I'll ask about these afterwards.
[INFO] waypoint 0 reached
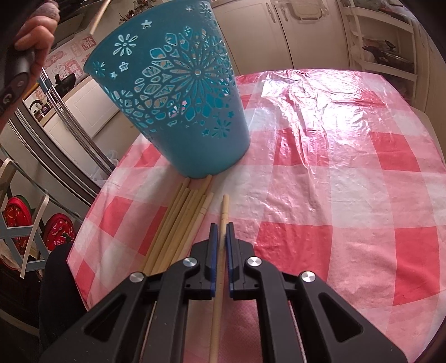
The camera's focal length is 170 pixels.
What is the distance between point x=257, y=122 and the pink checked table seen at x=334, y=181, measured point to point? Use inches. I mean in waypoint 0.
4.9
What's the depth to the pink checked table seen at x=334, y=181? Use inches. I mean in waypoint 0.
4.7
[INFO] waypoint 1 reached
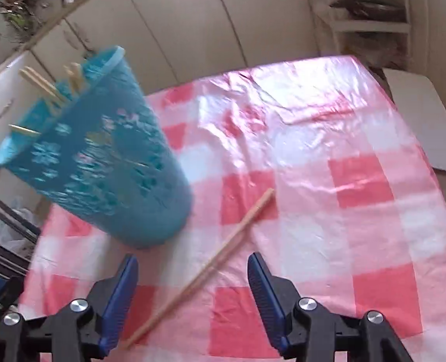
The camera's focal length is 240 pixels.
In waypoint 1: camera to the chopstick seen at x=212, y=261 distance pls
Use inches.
7.5
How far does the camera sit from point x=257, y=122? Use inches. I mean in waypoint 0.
8.0
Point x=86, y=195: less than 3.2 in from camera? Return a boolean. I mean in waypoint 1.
False
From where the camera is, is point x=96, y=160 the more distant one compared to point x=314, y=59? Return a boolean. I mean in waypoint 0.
False
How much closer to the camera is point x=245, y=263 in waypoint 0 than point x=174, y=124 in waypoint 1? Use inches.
10.1
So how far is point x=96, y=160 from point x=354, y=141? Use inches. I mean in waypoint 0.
28.9
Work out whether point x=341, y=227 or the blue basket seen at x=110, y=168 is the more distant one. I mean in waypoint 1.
point x=341, y=227
